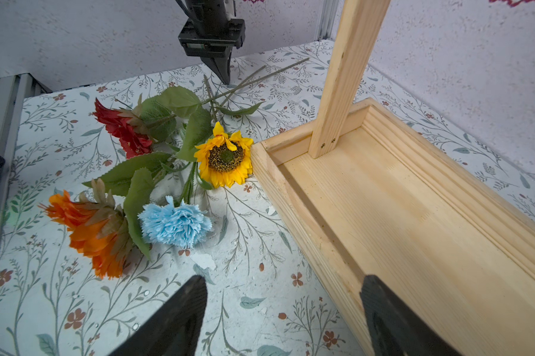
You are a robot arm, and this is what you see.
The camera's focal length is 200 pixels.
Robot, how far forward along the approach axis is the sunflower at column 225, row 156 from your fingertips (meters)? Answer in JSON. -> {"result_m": 0.19}
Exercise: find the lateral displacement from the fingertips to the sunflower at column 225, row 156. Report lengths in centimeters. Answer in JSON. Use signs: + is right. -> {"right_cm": -8}
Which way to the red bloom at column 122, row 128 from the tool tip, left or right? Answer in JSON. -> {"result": "left"}
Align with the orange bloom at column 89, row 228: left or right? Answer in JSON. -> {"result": "left"}
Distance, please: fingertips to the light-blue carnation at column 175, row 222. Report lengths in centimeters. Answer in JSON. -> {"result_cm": 15}
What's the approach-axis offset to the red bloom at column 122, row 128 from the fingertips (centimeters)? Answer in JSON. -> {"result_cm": 19}
